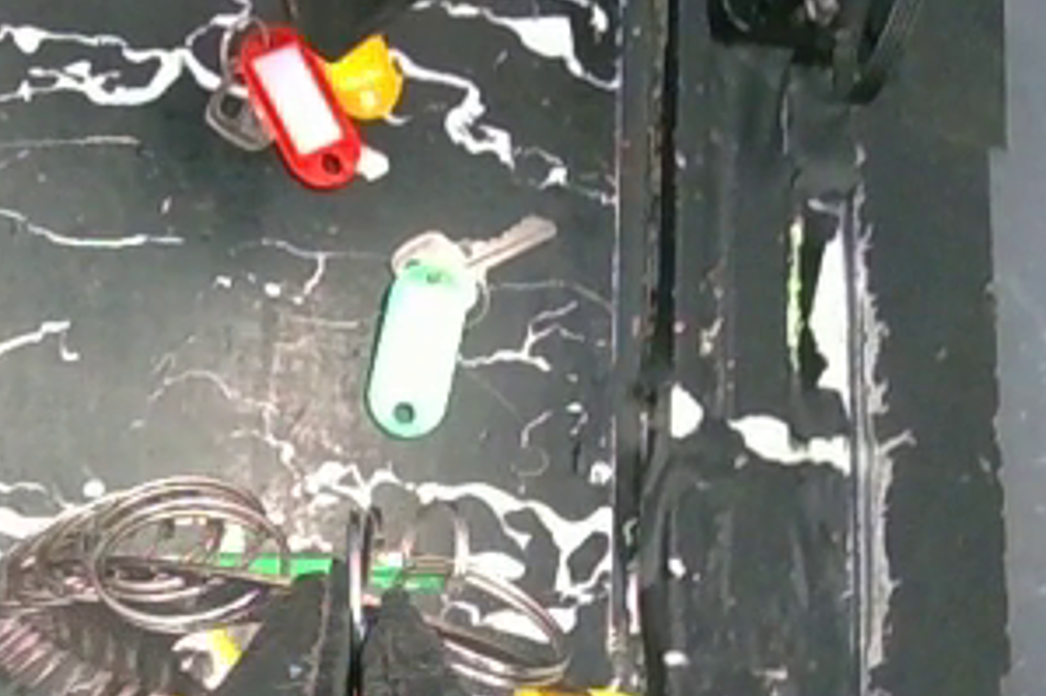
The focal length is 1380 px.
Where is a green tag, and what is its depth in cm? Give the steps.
Position in the image: (425, 320)
Edge pixels: (396, 434), (438, 268)
Apparent size = sqrt((438 - 396)**2 + (434 - 268)**2) = 171 px
Real size ~ 4.8 cm
Depth = focal length * real size / apparent size = 1380 * 4.8 / 171 = 38.7 cm
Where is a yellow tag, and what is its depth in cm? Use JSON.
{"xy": [376, 85], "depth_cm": 39.1}
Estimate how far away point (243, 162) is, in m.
0.376
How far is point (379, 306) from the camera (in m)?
0.379
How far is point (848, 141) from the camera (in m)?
0.443
